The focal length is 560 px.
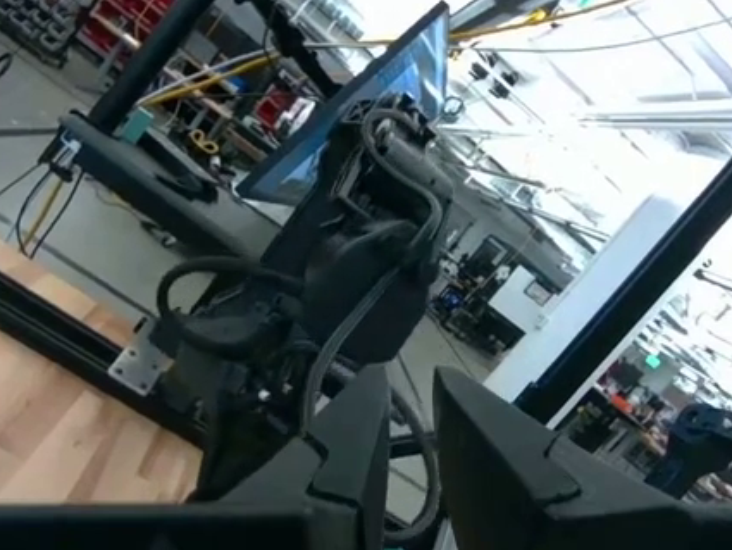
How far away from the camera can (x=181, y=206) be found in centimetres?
90.7

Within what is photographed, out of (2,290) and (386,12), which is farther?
(386,12)

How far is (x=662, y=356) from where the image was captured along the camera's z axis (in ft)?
14.860

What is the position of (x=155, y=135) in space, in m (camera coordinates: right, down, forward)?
(-0.390, -0.258, 1.035)

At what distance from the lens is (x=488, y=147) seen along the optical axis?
4.745 meters

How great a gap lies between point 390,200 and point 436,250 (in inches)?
2.41

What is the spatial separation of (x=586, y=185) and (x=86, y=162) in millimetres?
4286

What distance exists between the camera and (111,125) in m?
0.956

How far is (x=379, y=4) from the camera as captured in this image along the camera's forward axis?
4.115 m

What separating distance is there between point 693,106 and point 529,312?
2011 millimetres

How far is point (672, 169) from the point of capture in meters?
3.960

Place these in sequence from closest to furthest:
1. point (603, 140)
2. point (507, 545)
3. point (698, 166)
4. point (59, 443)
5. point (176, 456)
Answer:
1. point (507, 545)
2. point (59, 443)
3. point (176, 456)
4. point (698, 166)
5. point (603, 140)

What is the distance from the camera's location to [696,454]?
0.663 m

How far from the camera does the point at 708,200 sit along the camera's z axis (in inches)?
23.92

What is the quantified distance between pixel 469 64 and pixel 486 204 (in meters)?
1.157

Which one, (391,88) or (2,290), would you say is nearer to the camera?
(2,290)

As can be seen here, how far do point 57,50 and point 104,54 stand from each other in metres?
0.378

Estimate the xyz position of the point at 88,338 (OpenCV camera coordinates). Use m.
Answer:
(-0.331, 0.076, 0.658)

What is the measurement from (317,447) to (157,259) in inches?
138.90

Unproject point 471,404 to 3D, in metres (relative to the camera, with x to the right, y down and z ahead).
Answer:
(0.016, 0.020, 0.085)

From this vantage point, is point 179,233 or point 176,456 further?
point 179,233

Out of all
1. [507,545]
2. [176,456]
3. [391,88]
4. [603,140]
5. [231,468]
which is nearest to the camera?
[507,545]

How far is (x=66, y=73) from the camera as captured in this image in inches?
199.60
